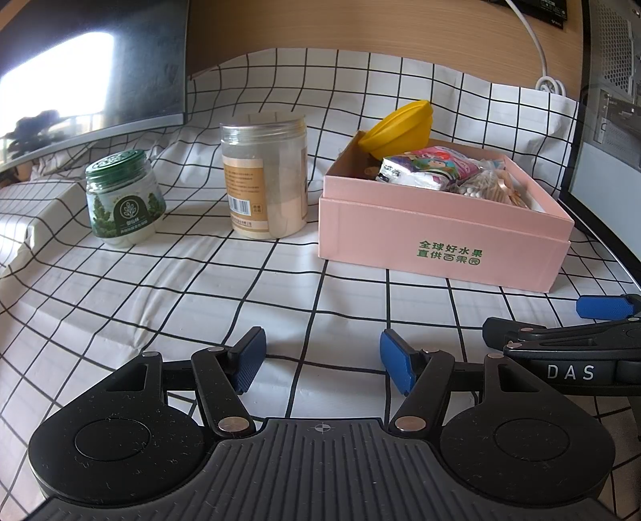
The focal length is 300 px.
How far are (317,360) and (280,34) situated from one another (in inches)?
17.57

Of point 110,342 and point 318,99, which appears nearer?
point 110,342

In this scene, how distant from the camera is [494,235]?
18.5cm

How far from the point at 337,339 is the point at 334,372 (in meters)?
0.02

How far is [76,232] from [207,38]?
366mm

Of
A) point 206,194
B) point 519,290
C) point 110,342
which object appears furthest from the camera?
point 206,194

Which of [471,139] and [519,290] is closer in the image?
[519,290]

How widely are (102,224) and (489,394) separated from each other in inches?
11.84

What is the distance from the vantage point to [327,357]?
162 millimetres

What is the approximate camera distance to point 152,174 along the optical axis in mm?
243

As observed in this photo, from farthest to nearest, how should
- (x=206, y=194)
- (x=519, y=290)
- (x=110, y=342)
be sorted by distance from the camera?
(x=206, y=194)
(x=519, y=290)
(x=110, y=342)

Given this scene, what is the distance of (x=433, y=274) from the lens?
0.21 meters

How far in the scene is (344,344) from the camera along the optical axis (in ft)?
0.56

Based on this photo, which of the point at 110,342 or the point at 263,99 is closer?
the point at 110,342

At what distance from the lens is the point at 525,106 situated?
0.970 feet

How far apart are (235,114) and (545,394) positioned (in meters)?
0.46

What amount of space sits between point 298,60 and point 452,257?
0.36 meters

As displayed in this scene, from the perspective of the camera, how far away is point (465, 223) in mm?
186

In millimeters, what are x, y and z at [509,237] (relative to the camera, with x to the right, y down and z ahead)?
(131, -23, 182)

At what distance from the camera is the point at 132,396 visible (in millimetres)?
62

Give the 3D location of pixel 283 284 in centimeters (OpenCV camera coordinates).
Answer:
(-2.8, 1.0, 20.9)

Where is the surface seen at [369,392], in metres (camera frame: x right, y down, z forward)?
(0.023, 0.062, 0.142)

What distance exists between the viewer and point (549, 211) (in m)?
0.20
